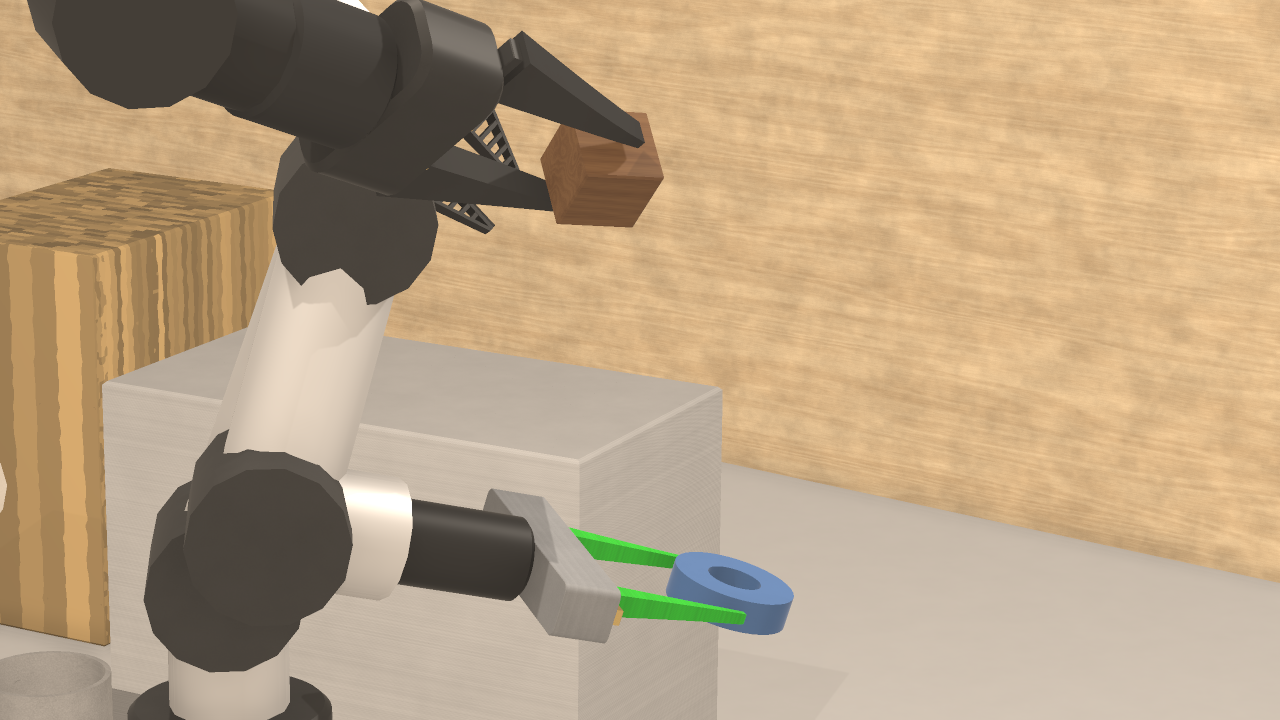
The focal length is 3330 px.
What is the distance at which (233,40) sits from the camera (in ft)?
4.884

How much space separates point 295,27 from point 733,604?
0.516 metres

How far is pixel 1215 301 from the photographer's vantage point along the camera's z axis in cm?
470.2

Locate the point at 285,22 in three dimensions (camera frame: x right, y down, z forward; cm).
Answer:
(-16.0, -15.3, 150.8)

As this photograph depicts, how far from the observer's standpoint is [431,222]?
1.795 meters

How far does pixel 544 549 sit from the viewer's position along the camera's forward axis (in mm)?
1844

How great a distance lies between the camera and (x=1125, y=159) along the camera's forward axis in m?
4.740

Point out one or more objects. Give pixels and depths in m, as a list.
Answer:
- block (600,177): 1.648 m

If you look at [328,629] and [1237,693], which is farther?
[1237,693]

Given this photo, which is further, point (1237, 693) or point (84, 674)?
point (1237, 693)

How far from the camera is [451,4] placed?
5.406m

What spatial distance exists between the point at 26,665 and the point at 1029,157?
3.179 meters

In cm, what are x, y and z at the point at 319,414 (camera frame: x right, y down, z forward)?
(-17.2, 2.9, 178.6)

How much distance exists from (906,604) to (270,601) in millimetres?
2926

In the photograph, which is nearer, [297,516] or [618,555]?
[297,516]

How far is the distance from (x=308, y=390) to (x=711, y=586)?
0.877 feet

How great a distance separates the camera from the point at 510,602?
3450mm

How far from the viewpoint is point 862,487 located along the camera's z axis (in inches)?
201.82
